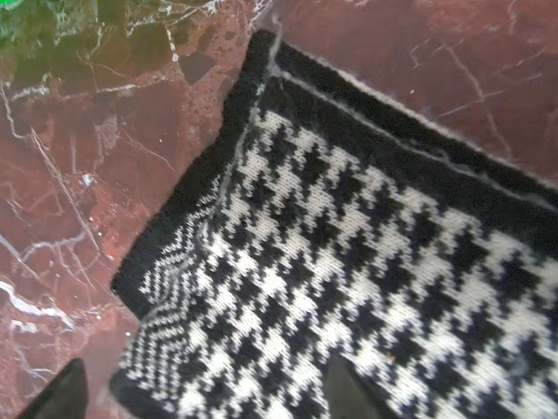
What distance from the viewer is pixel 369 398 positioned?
8.5 centimetres

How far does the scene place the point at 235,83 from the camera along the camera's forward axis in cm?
21.8

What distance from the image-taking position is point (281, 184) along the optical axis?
17.9 cm

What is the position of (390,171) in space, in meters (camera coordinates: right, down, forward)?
(0.054, -0.018, 0.177)

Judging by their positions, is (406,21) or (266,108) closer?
(266,108)

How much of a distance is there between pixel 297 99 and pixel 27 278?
0.273m

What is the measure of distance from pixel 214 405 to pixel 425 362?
4.40 inches

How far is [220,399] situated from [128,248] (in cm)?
11.9

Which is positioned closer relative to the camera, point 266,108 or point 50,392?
point 50,392

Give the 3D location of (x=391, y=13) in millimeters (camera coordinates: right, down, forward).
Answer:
(63, -108, 202)

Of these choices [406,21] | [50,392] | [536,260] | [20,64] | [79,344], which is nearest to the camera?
[50,392]

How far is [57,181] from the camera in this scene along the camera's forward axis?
0.247 metres

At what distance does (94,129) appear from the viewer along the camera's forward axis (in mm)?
242

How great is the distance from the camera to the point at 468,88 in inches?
7.62

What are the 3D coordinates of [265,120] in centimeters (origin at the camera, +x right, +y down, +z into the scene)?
(-0.9, -4.6, 17.5)

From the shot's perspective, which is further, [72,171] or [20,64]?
[20,64]

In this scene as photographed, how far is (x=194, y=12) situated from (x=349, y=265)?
201 millimetres

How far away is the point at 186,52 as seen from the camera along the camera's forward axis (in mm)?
228

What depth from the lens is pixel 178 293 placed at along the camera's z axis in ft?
0.660

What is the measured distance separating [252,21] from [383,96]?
10.0 cm

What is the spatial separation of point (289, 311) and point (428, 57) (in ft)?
0.503

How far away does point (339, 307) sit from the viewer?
181 millimetres

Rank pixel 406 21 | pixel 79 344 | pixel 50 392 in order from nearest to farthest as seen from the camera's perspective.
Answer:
pixel 50 392 → pixel 406 21 → pixel 79 344
